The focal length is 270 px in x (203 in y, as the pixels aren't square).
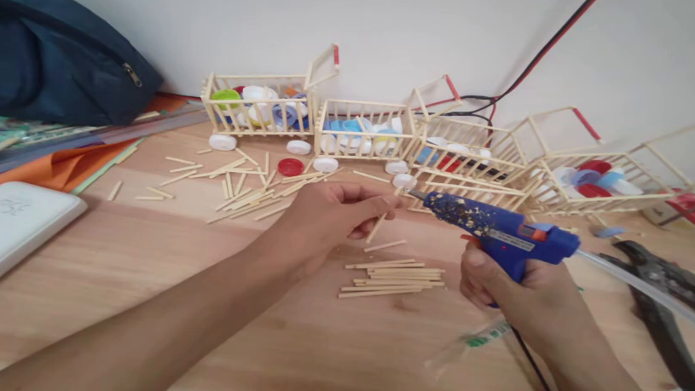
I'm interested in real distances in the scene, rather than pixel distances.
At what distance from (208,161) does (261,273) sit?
22.8cm

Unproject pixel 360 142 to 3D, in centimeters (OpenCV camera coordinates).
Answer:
(1.6, -8.4, 31.6)

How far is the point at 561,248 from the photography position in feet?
0.587

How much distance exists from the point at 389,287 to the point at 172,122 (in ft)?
1.251

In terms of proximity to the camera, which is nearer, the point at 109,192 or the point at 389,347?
the point at 389,347

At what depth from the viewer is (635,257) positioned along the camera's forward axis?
14.10 inches

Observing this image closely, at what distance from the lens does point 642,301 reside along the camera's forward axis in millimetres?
324

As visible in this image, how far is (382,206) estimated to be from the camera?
9.14 inches

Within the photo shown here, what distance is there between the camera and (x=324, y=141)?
31.6cm

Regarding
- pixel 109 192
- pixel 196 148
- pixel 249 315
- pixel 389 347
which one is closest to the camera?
pixel 249 315

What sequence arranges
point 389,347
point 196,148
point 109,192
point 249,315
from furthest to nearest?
1. point 196,148
2. point 109,192
3. point 389,347
4. point 249,315

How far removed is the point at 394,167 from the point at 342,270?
0.607 ft

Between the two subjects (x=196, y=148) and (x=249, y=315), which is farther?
(x=196, y=148)

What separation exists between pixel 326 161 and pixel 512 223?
0.216 metres

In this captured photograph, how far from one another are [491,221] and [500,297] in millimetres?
72

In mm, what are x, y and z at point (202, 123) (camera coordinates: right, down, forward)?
(-205, -136, 366)

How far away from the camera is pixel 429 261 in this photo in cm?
30.5

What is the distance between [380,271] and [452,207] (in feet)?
0.404

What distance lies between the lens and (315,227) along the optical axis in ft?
0.622

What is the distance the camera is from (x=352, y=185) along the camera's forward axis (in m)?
0.244

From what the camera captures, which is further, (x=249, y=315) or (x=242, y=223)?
(x=242, y=223)

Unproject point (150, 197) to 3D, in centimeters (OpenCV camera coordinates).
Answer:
(-20.9, 0.1, 28.6)

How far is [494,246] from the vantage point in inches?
8.21
